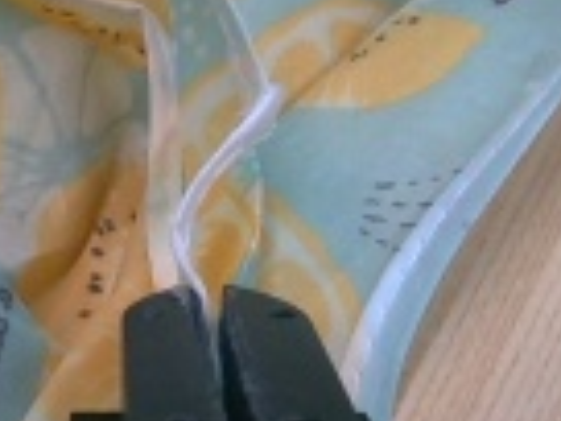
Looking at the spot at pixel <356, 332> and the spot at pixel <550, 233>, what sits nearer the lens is the spot at pixel <356, 332>.
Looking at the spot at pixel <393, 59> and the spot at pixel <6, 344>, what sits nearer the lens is the spot at pixel <6, 344>.
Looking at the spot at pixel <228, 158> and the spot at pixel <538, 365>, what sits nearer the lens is the spot at pixel <228, 158>.
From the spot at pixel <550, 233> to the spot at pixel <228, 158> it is 6 cm.
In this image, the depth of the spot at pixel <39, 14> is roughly 15 cm.
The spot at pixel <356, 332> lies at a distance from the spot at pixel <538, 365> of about 5 cm.
